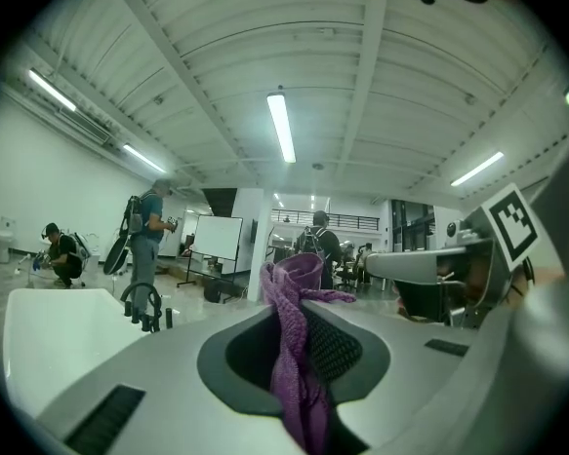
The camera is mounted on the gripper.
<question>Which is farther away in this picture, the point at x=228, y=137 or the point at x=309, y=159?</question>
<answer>the point at x=309, y=159</answer>
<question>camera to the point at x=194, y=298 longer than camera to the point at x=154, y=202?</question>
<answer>yep</answer>
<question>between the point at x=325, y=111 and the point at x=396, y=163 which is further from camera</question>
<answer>the point at x=396, y=163</answer>
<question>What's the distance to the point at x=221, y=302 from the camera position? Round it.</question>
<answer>approximately 8 feet</answer>
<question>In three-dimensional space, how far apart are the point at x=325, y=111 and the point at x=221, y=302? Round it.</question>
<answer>approximately 11 feet</answer>
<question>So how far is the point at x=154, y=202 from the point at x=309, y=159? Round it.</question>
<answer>approximately 8 feet</answer>
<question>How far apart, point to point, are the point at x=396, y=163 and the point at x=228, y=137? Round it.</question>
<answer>approximately 10 feet</answer>
